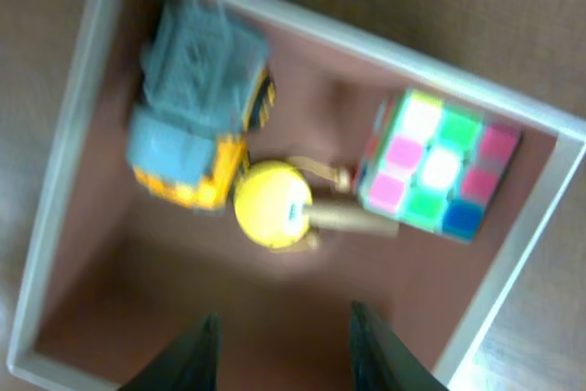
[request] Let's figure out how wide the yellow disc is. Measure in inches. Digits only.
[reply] 1.7
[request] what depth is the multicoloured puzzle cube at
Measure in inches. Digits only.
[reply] 6.5
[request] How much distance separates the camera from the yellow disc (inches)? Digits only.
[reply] 8.7
